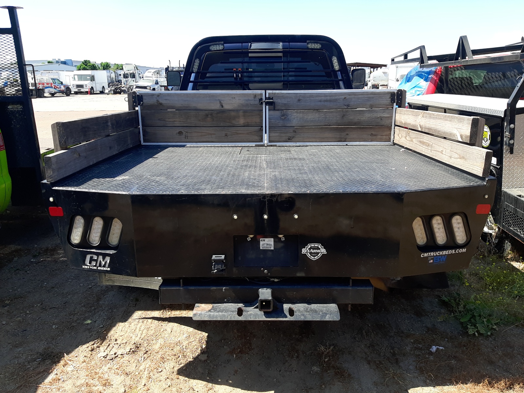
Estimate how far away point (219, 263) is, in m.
1.99
